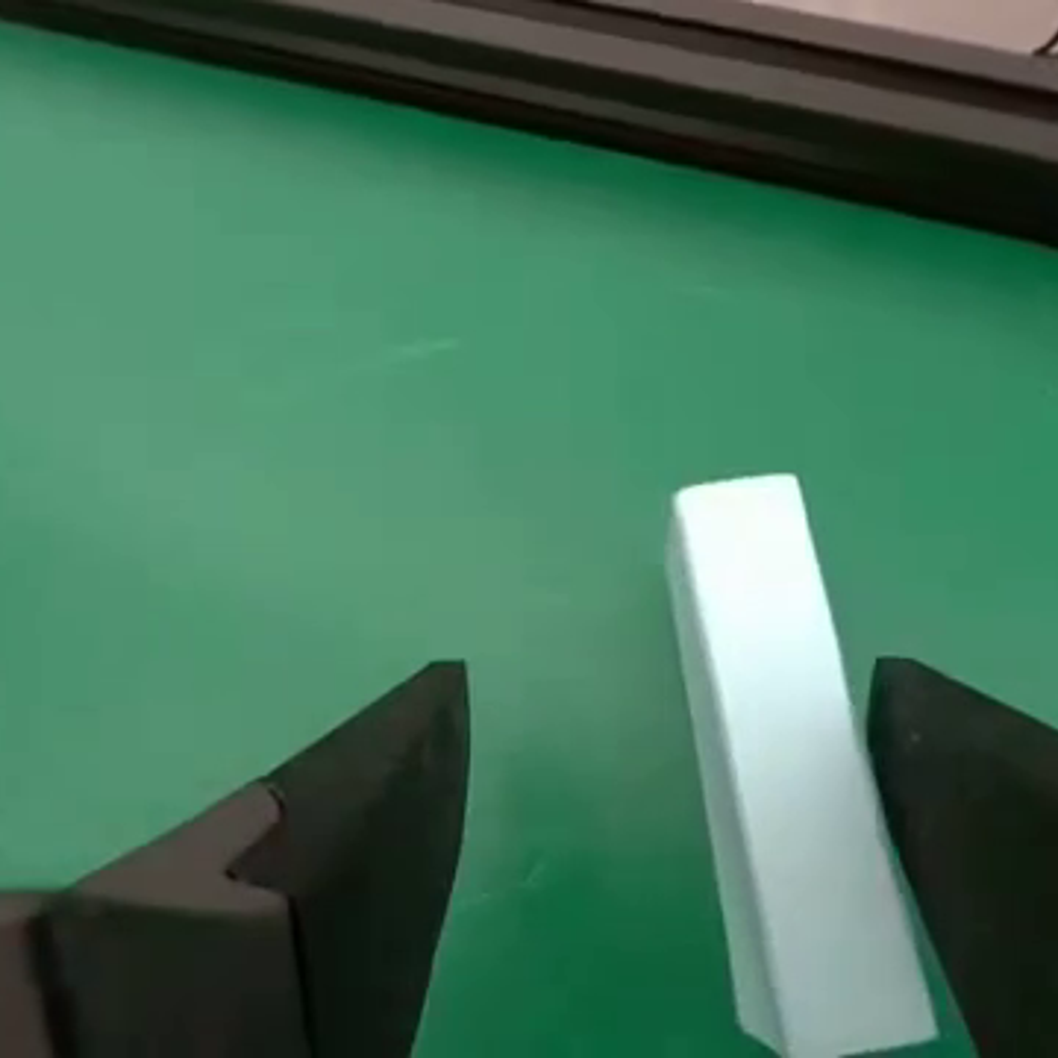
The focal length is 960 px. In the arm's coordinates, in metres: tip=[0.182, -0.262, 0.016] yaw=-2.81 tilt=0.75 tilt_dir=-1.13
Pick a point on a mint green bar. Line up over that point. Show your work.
Mint green bar: at (780, 756)
Where the gripper would land: (667, 728)
Gap right in the image ~ 0.012 m
Gap up in the image ~ -0.007 m
Image right, in the arm's axes = (cos(yaw), sin(yaw)) = (cos(-2.81), sin(-2.81)) = (-0.946, -0.326)
Image up, in the arm's axes = (-sin(yaw), cos(yaw)) = (0.326, -0.946)
Move = gap right * image right + gap up * image up = 0.012 * (-0.946, -0.326) + (-0.007) * (0.326, -0.946) = (-0.014, 0.003) m
Goal = tip + move = (0.182, -0.262) + (-0.014, 0.003) = (0.168, -0.259) m
Length of the move = sqrt((-0.014)**2 + 0.003**2) = 0.014 m
Lined up before the move (within 0.02 m)? 0.014 < 0.02, so yes
